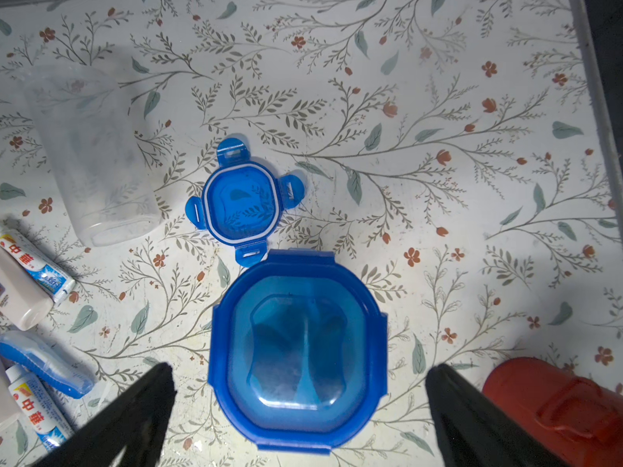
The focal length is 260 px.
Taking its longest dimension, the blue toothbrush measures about 10.7 cm.
